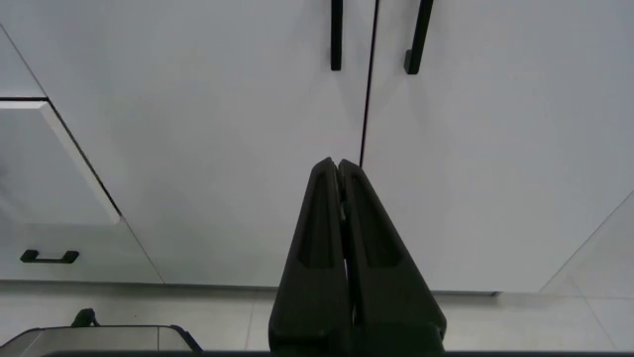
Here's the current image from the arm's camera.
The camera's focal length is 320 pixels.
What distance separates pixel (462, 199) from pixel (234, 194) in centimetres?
I get 31.8cm.
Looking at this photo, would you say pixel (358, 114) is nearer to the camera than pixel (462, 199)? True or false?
True.
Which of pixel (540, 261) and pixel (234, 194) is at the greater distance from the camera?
I'd go with pixel (540, 261).
